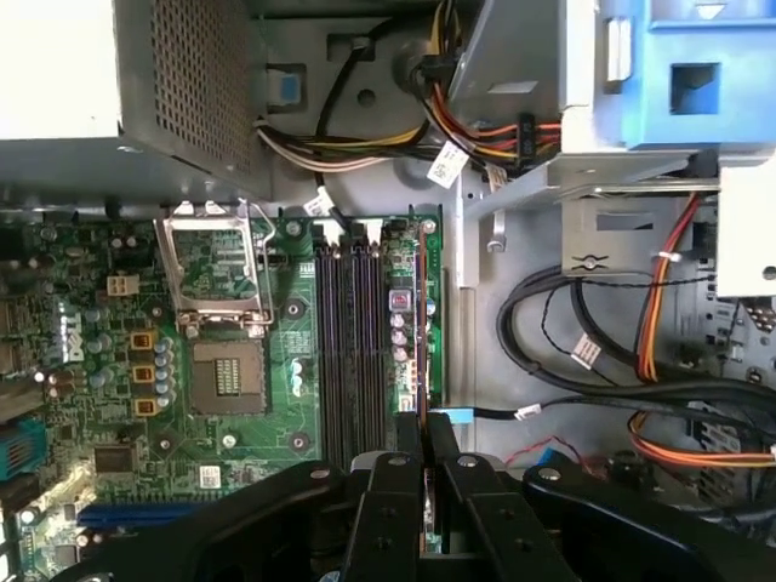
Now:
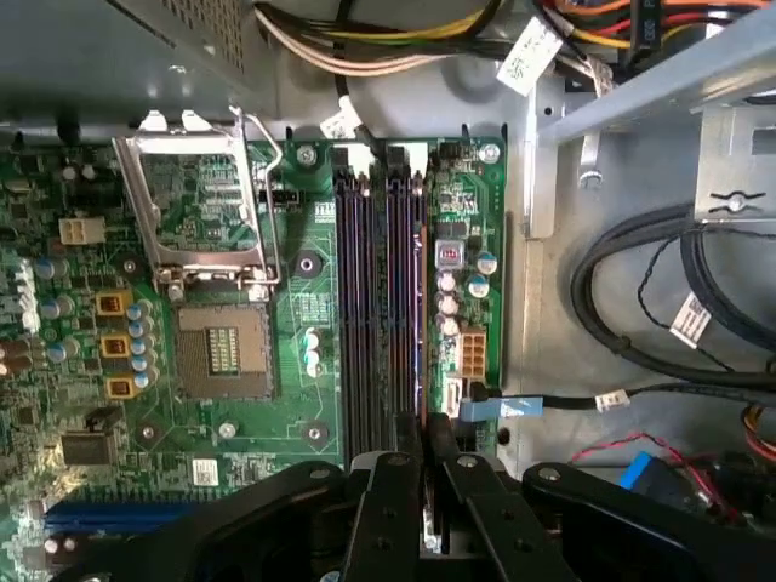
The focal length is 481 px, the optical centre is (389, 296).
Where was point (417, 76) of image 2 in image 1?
[374, 171]
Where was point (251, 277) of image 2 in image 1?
[251, 319]
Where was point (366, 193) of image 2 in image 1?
[337, 256]
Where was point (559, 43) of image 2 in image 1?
[467, 155]
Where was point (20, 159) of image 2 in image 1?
[78, 232]
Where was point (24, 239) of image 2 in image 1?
[76, 291]
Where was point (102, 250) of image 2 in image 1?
[136, 299]
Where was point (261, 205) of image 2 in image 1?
[259, 265]
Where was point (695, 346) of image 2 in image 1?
[590, 367]
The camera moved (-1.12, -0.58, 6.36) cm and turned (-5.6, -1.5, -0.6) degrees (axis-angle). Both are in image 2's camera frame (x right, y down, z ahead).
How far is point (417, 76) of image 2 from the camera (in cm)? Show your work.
Match in image 1: (374, 171)
Lens distortion: small
With the camera's turn undone = (374, 171) rotated by (5.6, 1.5, 0.6) degrees = (388, 119)
Shift in y = 119 - 76 = 43 px
Pixels from centre = 119 - 296 = -177 px
Depth = (focal length * move down - pixels from centre * move ahead) / shift = (481 * (-0.58) - (-177) * 6.36) / 43 = (-278.98 - (-1125.72)) / 43 = 846.74 / 43 = 19.7 cm
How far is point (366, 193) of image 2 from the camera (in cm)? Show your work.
Match in image 1: (337, 256)
Lens distortion: small
With the camera's turn undone = (337, 256) rotated by (5.6, 1.5, 0.6) degrees = (350, 208)
Shift in x = 350 - 366 = -16 px
Pixels from centre = 350 - 389 = -39 px
Depth = (focal length * move right - pixels from centre * move ahead) / shift = (481 * (-1.12) - (-39) * 6.36) / (-16) = (-538.72 - (-248.04)) / (-16) = -290.68 / (-16) = 18.2 cm
